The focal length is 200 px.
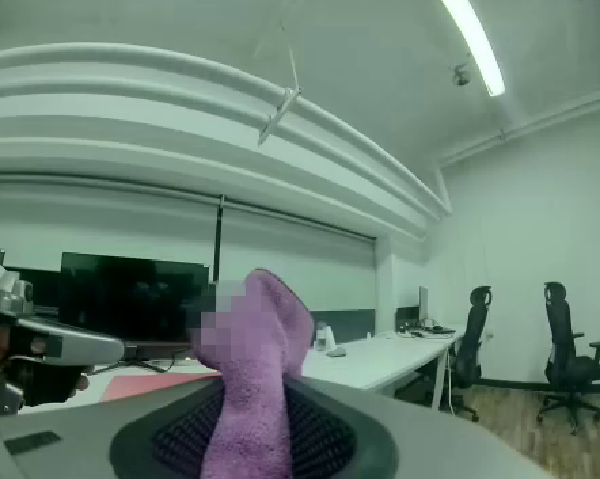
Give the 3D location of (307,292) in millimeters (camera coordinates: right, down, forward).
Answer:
(68, 434, 1663)

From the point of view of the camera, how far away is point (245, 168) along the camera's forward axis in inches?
54.35

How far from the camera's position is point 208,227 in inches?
50.82

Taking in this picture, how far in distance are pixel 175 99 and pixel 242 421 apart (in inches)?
48.94

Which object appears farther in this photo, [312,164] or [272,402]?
[312,164]

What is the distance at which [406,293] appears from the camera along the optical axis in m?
2.291

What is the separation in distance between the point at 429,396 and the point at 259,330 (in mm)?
2631

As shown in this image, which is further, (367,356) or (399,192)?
(399,192)

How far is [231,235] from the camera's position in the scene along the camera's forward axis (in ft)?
4.531

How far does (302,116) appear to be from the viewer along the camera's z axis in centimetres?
107.7

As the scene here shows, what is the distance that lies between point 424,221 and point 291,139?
242.9 cm

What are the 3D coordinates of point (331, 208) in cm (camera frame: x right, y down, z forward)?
(27.8, -27.2, 181.4)

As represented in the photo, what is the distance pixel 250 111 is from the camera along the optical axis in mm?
1031

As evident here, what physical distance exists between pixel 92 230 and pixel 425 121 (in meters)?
3.422

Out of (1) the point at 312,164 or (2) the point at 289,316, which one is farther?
(1) the point at 312,164

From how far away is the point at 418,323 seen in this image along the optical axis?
195.0 centimetres

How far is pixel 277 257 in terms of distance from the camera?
1570mm

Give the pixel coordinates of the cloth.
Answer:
(254, 413)
